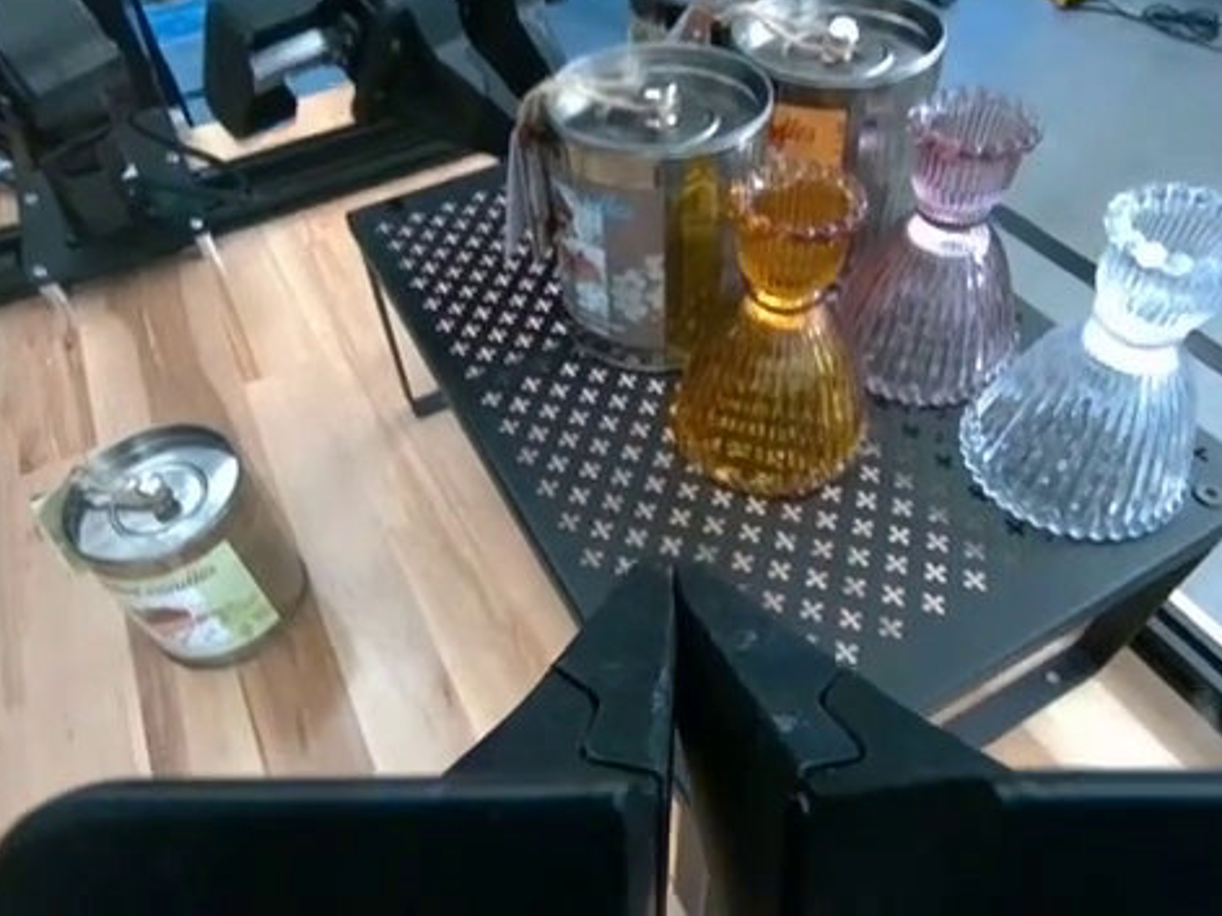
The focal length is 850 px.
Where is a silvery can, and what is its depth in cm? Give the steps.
Pixel: (657, 107)
Opposite edges: (615, 365), (667, 45)
Apparent size = √((667 - 615)² + (365 - 45)²) = 324 px
Physical size ≈ 11.0 cm
Depth = focal length × physical size / apparent size = 850 × 11.0 / 324 = 28.9 cm
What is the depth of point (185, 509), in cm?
34.6
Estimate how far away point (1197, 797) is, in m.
0.035
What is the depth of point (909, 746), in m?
0.061
